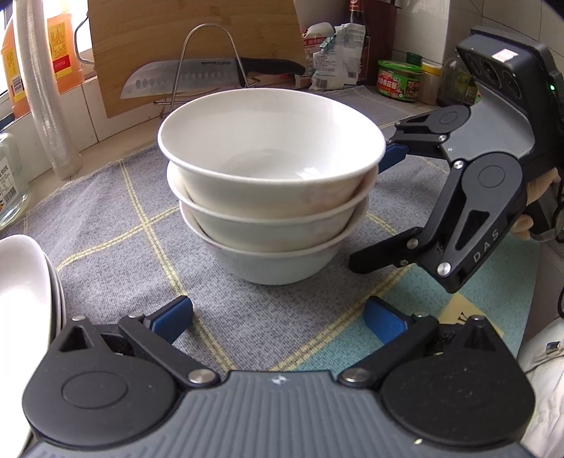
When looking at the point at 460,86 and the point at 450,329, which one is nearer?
the point at 450,329

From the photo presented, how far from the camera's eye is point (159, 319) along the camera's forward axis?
101 mm

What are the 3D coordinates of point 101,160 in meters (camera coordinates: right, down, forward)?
(-0.247, -0.106, 0.295)

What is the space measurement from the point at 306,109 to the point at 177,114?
0.083m

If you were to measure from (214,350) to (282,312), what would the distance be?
0.047 m

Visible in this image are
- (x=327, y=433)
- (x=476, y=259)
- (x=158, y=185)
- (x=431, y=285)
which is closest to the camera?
(x=327, y=433)

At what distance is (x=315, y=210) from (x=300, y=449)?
0.081 meters

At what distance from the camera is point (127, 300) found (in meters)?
0.151

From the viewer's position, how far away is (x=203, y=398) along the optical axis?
4.8 centimetres

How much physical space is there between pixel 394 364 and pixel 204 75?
0.391 m

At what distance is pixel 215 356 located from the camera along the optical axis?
0.132 metres

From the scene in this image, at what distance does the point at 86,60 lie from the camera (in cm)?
21.5

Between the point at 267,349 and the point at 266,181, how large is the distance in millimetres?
96

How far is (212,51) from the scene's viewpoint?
30.7 centimetres

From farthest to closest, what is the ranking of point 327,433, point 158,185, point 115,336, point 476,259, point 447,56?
1. point 447,56
2. point 158,185
3. point 476,259
4. point 115,336
5. point 327,433

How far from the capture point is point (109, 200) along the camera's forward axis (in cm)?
22.8

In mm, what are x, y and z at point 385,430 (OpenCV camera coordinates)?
(21, 38, 38)

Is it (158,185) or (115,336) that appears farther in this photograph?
(158,185)

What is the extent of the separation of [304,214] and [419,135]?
154mm

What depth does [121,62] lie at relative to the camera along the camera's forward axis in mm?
244

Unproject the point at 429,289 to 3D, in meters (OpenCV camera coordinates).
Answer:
(0.106, 0.037, 0.161)

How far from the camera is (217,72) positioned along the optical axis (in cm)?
32.2

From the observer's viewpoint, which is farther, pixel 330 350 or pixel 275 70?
pixel 275 70
